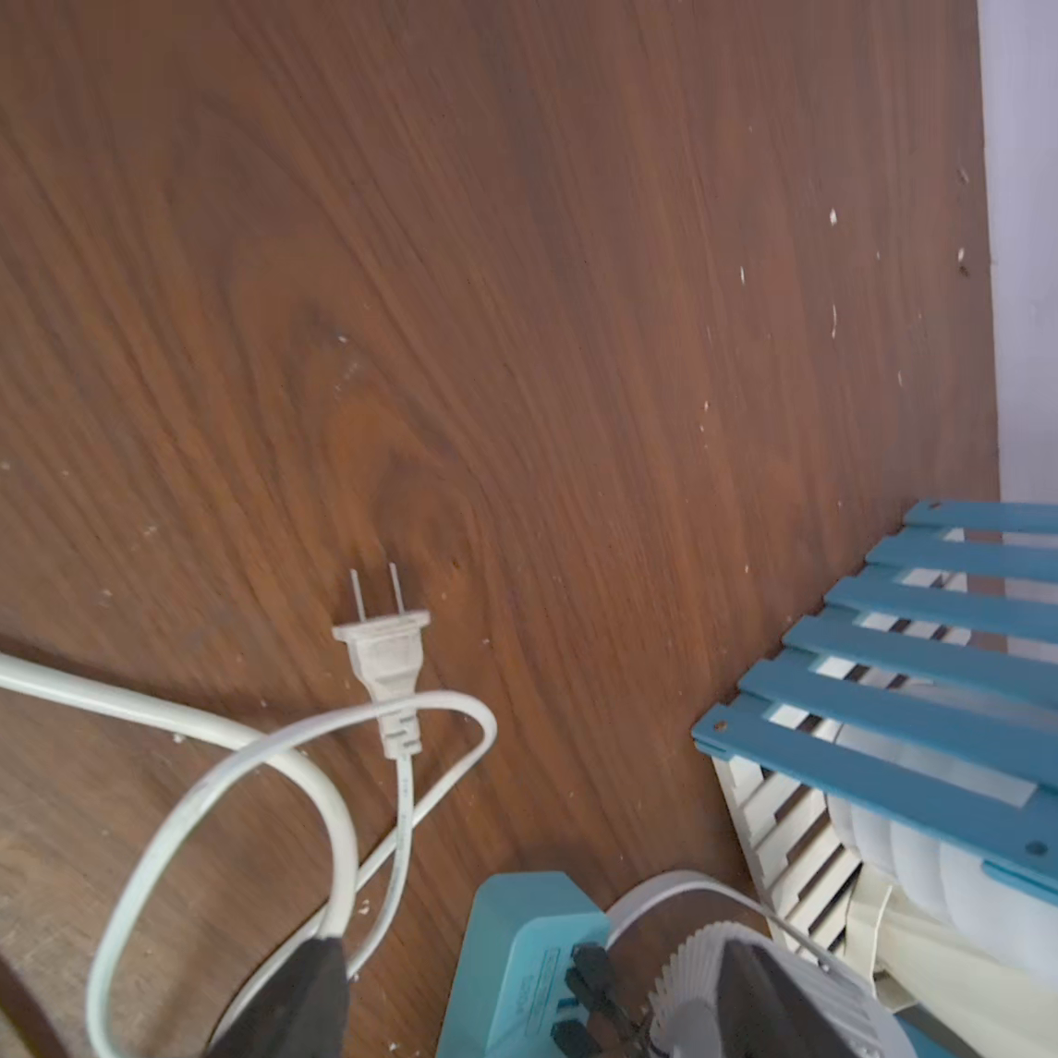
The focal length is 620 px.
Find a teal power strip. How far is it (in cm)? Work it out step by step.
Location: (536, 914)
Edge pixels: (454, 981), (587, 1013)
Size in pixels = √((587 - 454)² + (1013 - 981)²) = 137 px
Physical size ≈ 5.6 cm
Distance = focal length × physical size / size in pixels = 620 × 5.6 / 137 = 25.3 cm
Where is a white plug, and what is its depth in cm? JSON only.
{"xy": [382, 640], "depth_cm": 20.2}
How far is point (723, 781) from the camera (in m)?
0.30
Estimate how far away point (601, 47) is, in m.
0.23
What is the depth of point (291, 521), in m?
0.20
